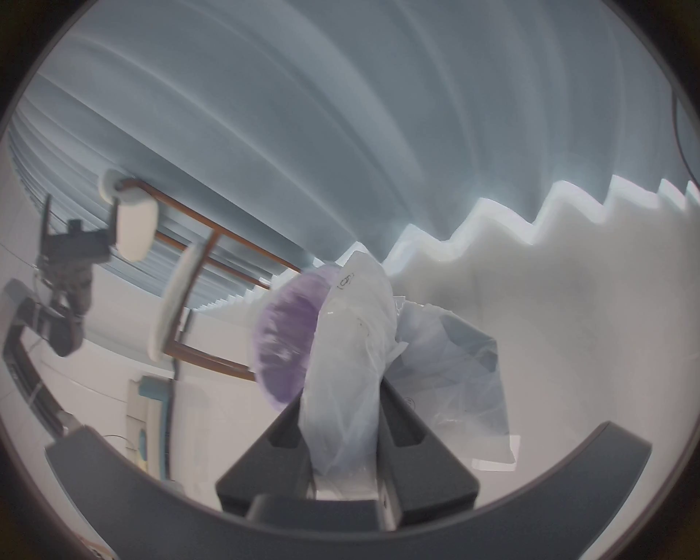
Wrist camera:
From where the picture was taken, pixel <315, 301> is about 14.7 in away.
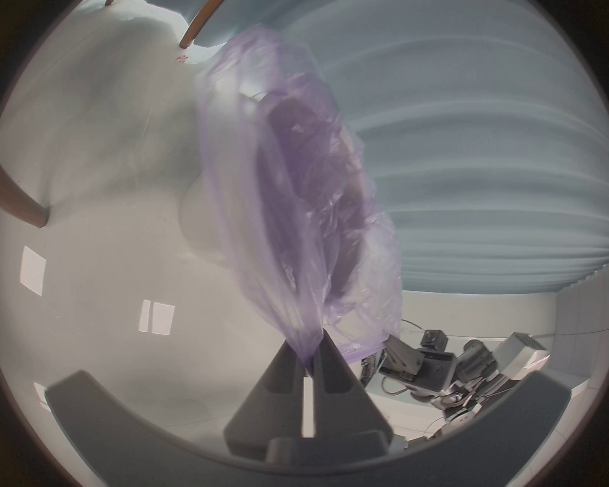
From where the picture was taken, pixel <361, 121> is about 14.2 in away.
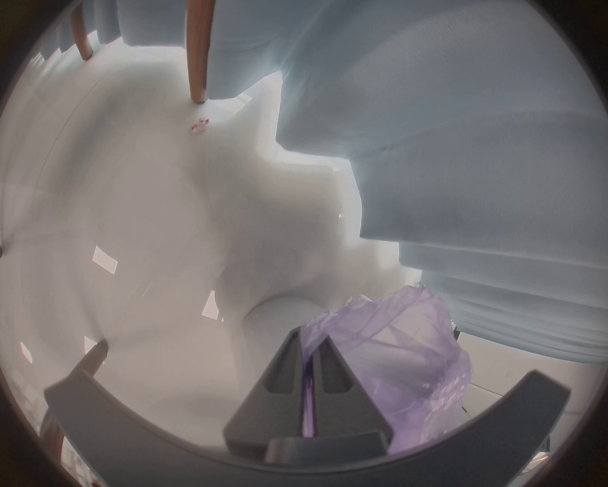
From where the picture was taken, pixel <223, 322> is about 8.8 in away.
